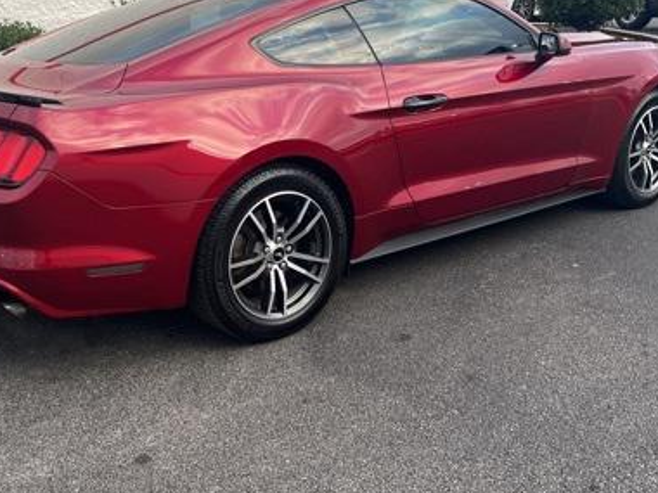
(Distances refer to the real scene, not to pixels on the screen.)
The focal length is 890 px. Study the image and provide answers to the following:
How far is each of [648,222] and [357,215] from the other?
2201 millimetres

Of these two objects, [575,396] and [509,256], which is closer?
[575,396]

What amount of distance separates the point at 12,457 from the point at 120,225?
2.85 feet

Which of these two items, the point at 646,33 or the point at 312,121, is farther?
the point at 646,33

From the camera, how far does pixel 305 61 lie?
3787 millimetres

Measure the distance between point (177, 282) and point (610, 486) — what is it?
1663 mm

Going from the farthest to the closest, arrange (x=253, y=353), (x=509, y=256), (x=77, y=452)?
(x=509, y=256), (x=253, y=353), (x=77, y=452)

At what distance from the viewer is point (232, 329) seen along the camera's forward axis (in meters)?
3.57

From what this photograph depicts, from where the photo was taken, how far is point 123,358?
11.6ft

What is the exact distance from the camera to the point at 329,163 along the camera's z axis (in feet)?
12.1

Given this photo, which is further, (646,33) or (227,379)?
(646,33)

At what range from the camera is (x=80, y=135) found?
3044mm

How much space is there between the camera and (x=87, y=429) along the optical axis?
3.03 metres

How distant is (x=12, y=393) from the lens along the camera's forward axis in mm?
3274

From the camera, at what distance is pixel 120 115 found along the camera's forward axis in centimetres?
314

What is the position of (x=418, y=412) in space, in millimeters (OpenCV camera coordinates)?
(308, 577, 3142)

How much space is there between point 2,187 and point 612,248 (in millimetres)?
3191

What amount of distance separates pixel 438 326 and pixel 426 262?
841 mm

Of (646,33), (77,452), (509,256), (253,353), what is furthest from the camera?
(646,33)

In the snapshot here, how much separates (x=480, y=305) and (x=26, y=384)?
78.5 inches

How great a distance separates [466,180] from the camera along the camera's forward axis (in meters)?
4.32

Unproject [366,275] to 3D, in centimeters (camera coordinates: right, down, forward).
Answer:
(18, 15, 448)

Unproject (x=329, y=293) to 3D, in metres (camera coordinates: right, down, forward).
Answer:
(0.00, 0.20, 3.88)
